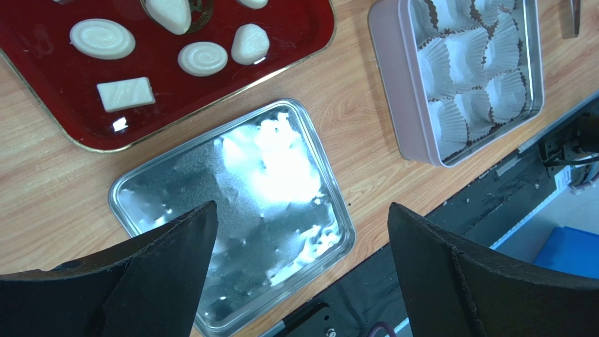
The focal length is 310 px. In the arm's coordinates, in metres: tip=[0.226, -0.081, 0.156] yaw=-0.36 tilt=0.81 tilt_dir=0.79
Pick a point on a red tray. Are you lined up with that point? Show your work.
Red tray: pixel (61, 74)
Where the gripper would land, going straight down: (240, 168)
Error right in the picture ≈ -0.129 m
Error up in the picture ≈ 0.076 m
Picture right, in the arm's axes = (cos(yaw), sin(yaw)) = (cos(-0.36), sin(-0.36)) = (0.936, -0.352)
Picture up, in the arm's axes = (-sin(yaw), cos(yaw)) = (0.352, 0.936)
Move = error right * picture right + error up * picture up = -0.129 * (0.936, -0.352) + 0.076 * (0.352, 0.936) = (-0.094, 0.117) m
New position = tip + move = (0.226, -0.081) + (-0.094, 0.117) = (0.132, 0.036) m
Distance to move = sqrt((-0.094)^2 + 0.117^2) = 0.150 m
Lined up (within 0.02 m)? 0.150 >= 0.02, so no
